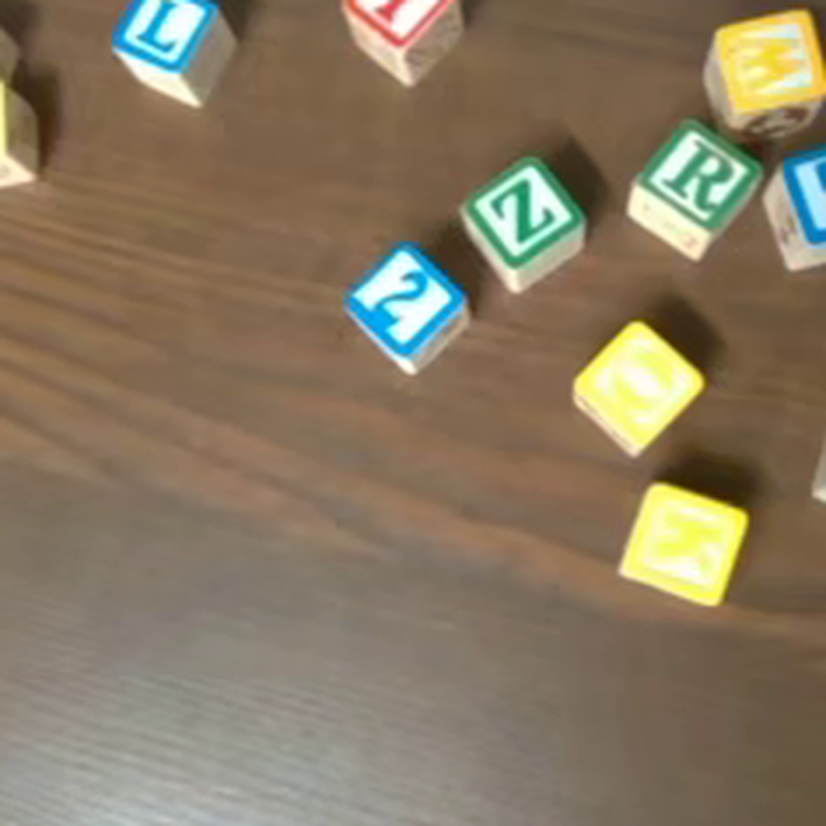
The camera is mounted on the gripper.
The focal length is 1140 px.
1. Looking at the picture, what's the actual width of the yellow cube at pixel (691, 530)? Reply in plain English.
About 1.3 inches, judging by the image.
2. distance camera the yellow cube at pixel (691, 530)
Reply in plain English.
Roughly 13.7 inches from the viewpoint.
